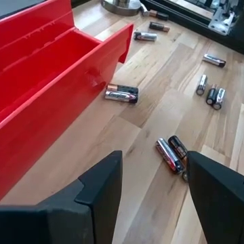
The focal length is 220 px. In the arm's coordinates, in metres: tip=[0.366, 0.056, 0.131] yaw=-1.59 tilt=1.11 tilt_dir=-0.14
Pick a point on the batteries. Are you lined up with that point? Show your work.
Batteries: at (121, 94)
Spot straight below the gripper: (114, 241)
Gap right in the picture ~ -0.006 m, ignoring height (the point only appears right of the landing spot because of the viewpoint)
Gap up in the picture ~ 0.196 m
Picture right, in the arm's axes = (cos(yaw), sin(yaw)) = (cos(-1.59), sin(-1.59)) = (-0.019, -1.000)
Picture up, in the arm's axes = (-sin(yaw), cos(yaw)) = (1.000, -0.019)
Move = gap right * picture right + gap up * picture up = -0.006 * (-0.019, -1.000) + 0.196 * (1.000, -0.019) = (0.196, 0.002) m
Target = tip + move = (0.366, 0.056) + (0.196, 0.002) = (0.562, 0.058) m
Distance to move = sqrt(0.196**2 + 0.002**2) = 0.196 m
Lined up (within 0.02 m)? 0.196 >= 0.02, so no
